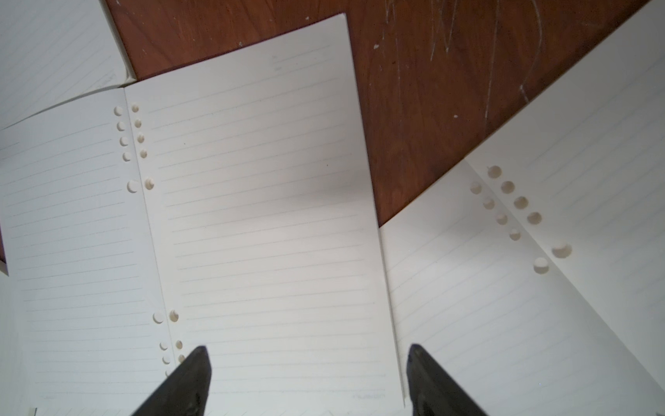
<question>Compute the depth of pixel (401, 277) in camera coordinates.</question>
<answer>0.154 m</answer>
<question>Camera distance of pixel (362, 17)?</question>
<answer>0.146 m</answer>
<question>Checking: how far is pixel (301, 184) from my camera right now?</question>
<answer>0.159 m</answer>
<question>Please verify whether the lens is less than 0.091 m from pixel (131, 211).</question>
<answer>nope</answer>
<question>distance camera pixel (127, 199)</question>
<answer>0.178 m</answer>
<question>How far away does pixel (380, 290) sit from the point where this was shot?</question>
<answer>0.154 m</answer>
<question>I'd like the distance from the camera to pixel (397, 402).</question>
<answer>0.160 m</answer>
